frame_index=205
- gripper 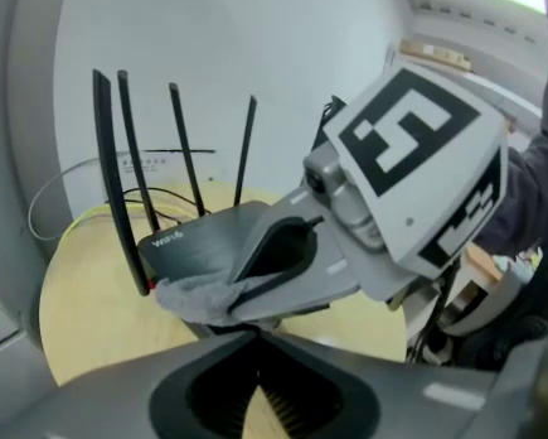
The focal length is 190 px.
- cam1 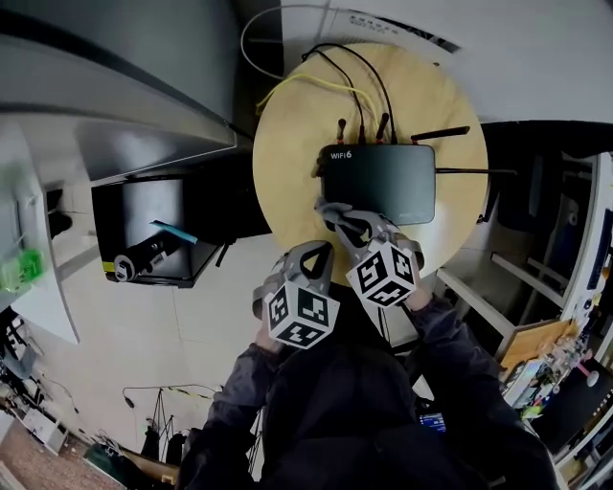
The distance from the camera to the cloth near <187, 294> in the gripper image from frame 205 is 11.5 cm.
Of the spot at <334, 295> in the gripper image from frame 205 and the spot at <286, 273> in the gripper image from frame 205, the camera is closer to the spot at <334, 295> in the gripper image from frame 205.
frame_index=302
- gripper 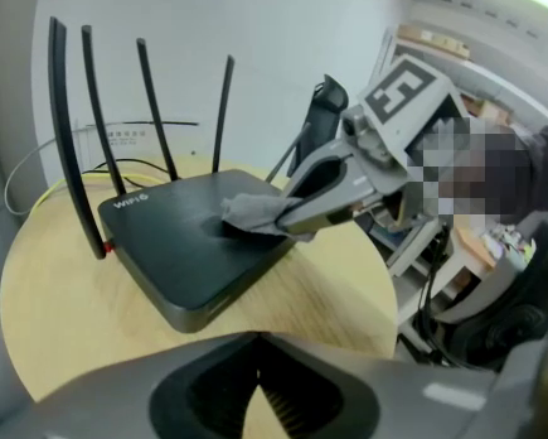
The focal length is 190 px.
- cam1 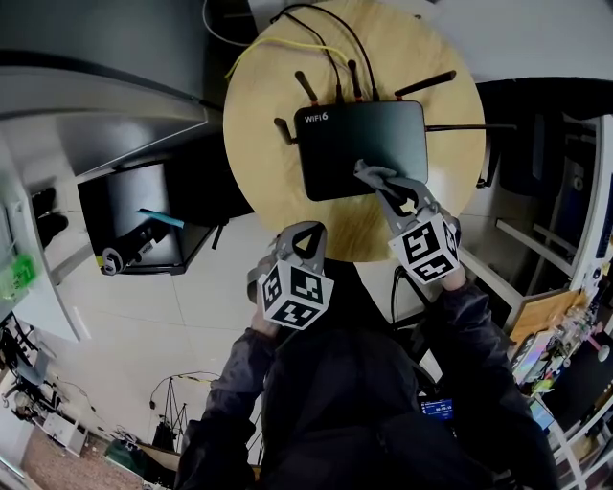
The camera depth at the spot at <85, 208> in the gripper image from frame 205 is 32.4 cm.
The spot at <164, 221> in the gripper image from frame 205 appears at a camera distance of 30.1 cm.
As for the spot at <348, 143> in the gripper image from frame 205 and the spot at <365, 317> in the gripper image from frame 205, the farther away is the spot at <365, 317> in the gripper image from frame 205.
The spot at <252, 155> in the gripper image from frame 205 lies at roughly 62.5 cm from the camera.
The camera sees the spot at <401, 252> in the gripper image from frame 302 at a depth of 151.4 cm.
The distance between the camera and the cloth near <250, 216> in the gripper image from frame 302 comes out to 18.0 cm.
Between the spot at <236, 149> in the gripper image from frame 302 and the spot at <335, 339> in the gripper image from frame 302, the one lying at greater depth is the spot at <236, 149> in the gripper image from frame 302.
